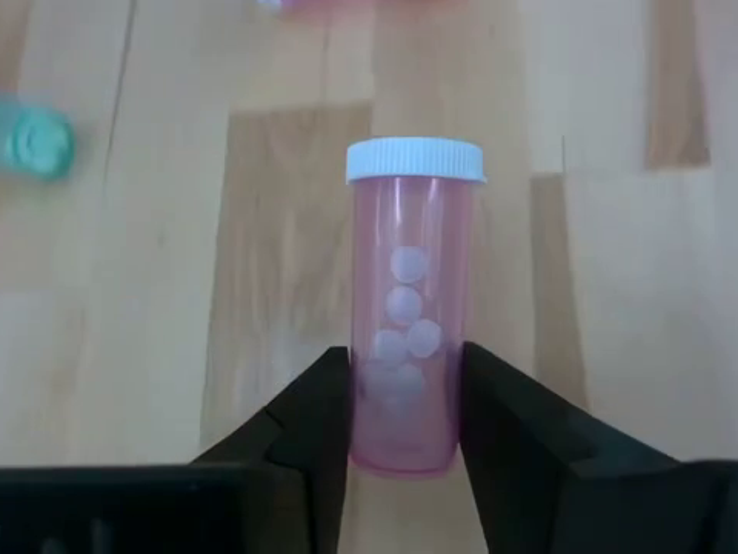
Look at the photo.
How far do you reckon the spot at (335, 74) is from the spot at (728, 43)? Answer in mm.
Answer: about 106 millimetres
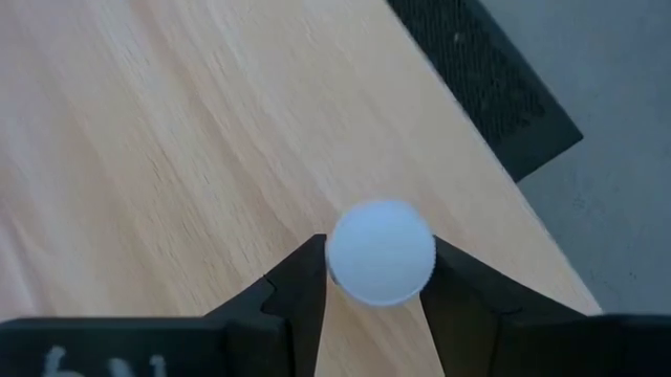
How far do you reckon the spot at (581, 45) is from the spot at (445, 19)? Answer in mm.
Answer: about 596 millimetres
